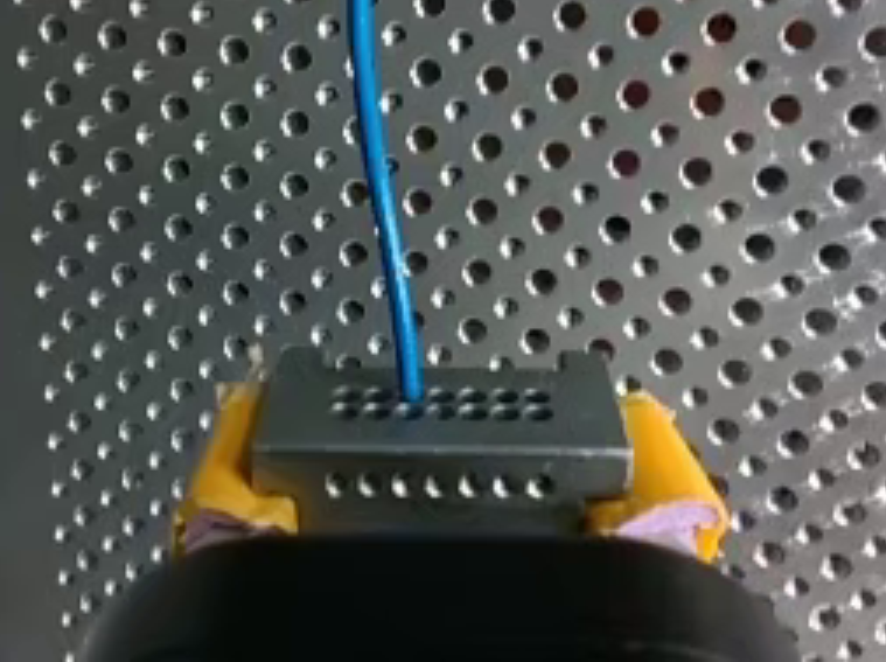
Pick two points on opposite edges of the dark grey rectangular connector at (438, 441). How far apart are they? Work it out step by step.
Physical size ≈ 3.9 cm
Opposite edges: (257, 441), (625, 441)
Apparent size = 625 - 257 = 368 px
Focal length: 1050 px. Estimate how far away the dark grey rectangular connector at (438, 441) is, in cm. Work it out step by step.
Depth = focal length × physical size / apparent size = 1050 × 3.9 / 368 = 11.1 cm
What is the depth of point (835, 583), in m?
0.333
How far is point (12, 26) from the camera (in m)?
0.334
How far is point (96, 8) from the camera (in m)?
0.325
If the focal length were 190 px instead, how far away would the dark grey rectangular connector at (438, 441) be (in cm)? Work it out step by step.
Depth = focal length × physical size / apparent size = 190 × 3.9 / 368 = 2.0 cm
